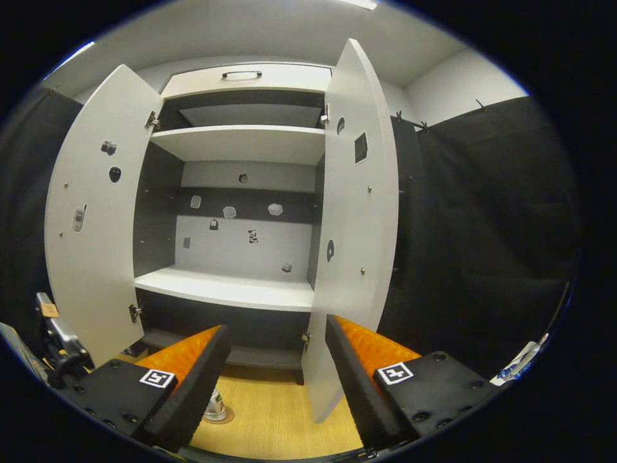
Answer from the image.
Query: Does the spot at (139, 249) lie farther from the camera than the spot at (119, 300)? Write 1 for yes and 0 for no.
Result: 1
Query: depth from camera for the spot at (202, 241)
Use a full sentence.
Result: The distance between the camera and the spot at (202, 241) comes out to 0.68 meters.
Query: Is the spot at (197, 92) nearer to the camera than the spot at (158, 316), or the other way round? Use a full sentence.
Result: Comparing the spot at (158, 316) and the spot at (197, 92), the smaller distance from the camera belongs to the spot at (197, 92).
